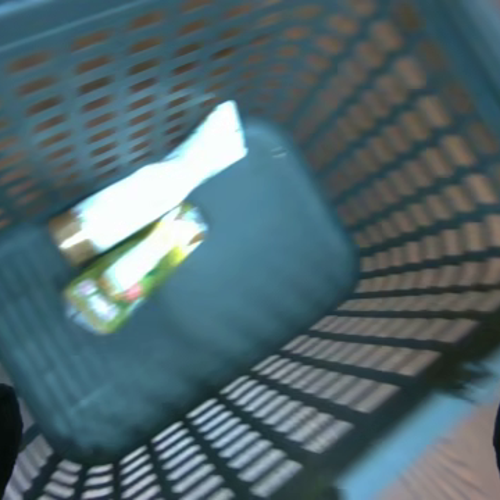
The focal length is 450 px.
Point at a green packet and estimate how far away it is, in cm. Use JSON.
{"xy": [117, 282], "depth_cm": 38.4}
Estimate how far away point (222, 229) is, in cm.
47.3
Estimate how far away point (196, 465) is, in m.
0.301
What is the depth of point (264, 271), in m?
0.477
